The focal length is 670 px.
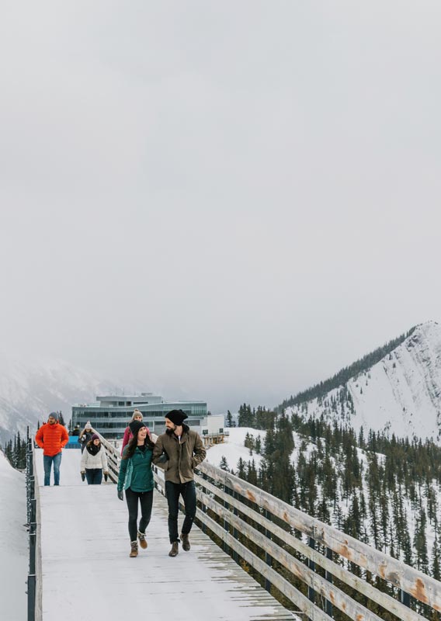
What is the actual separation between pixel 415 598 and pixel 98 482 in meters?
16.0

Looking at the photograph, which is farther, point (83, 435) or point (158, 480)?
point (83, 435)

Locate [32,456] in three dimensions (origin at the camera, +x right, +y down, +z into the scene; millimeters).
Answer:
(-7036, 5469, 24906)

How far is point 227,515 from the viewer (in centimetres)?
1138

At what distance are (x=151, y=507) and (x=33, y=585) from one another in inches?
92.2

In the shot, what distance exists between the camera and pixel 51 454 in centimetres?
1825

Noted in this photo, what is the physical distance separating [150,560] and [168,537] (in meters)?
1.77

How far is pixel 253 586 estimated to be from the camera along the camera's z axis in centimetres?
923

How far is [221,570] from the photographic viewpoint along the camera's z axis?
9992mm

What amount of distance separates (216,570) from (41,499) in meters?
8.16

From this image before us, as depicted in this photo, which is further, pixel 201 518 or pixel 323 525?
pixel 201 518

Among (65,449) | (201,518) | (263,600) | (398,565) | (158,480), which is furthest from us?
(65,449)

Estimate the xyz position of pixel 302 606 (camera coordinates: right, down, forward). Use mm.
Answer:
(964, 3488, 7848)

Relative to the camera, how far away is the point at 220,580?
950cm

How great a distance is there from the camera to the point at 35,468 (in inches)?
832

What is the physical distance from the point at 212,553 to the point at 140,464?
6.46 ft

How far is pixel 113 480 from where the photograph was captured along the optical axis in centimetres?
2495

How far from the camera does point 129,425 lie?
445 inches

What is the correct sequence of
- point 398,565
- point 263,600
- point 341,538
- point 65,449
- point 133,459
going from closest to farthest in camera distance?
point 398,565
point 341,538
point 263,600
point 133,459
point 65,449

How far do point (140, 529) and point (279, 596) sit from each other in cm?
261

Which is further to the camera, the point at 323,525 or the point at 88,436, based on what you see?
the point at 88,436

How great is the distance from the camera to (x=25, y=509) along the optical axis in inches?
966

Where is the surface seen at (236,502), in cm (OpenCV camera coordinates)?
(26, 317, 1099)
